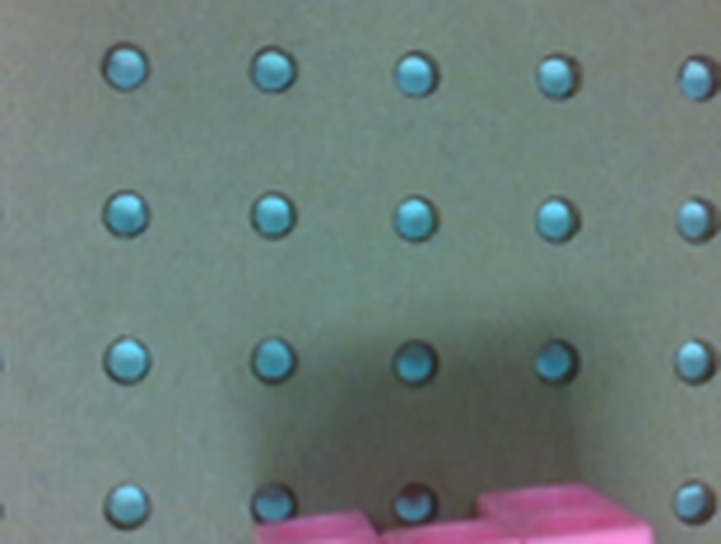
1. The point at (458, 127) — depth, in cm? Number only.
23.6
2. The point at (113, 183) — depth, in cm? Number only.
23.0
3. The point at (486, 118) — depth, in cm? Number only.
23.6
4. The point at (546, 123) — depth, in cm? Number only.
23.7
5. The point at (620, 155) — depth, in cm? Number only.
23.9
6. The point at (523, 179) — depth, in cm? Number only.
23.7
